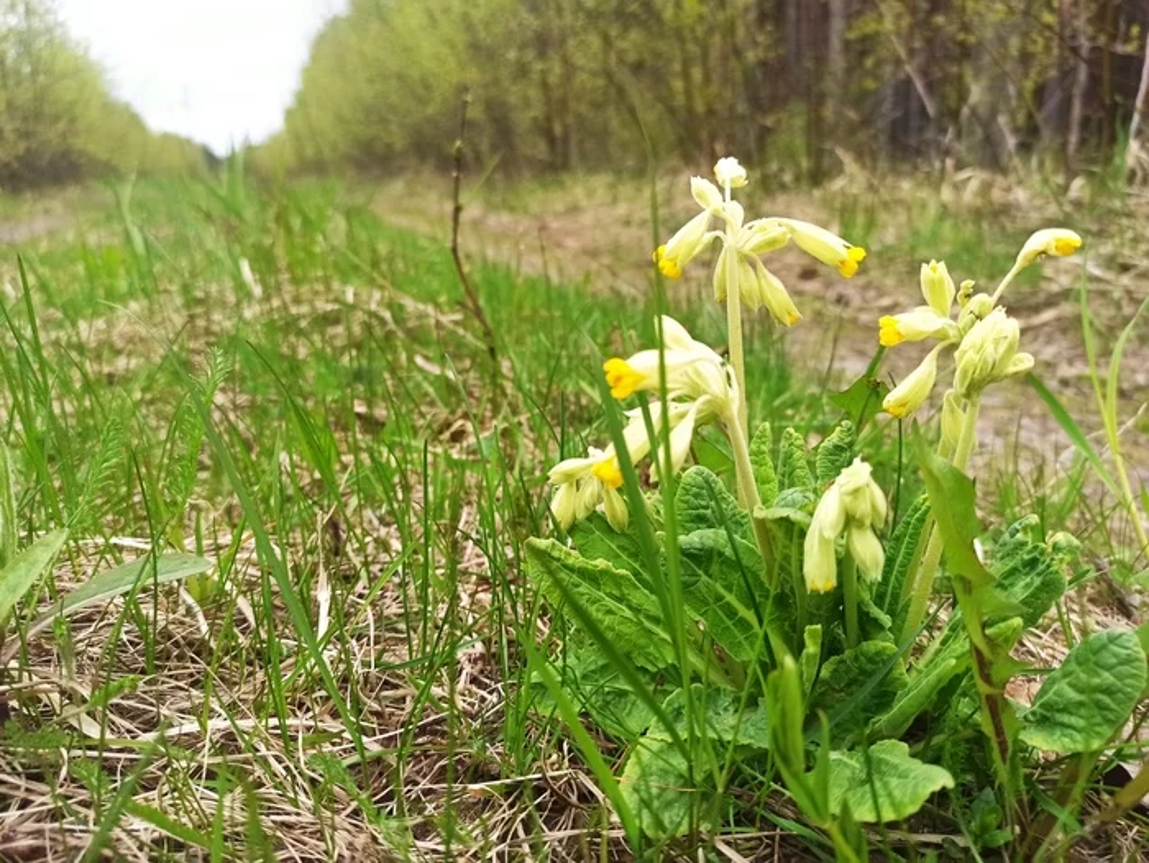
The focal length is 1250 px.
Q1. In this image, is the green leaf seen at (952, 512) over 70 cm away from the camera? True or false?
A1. False

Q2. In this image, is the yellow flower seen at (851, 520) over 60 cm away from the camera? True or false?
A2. False

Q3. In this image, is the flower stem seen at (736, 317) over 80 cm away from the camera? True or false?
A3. False

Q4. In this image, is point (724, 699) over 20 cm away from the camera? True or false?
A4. True

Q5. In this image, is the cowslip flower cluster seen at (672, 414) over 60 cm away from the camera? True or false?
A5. False

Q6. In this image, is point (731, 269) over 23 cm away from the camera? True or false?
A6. True

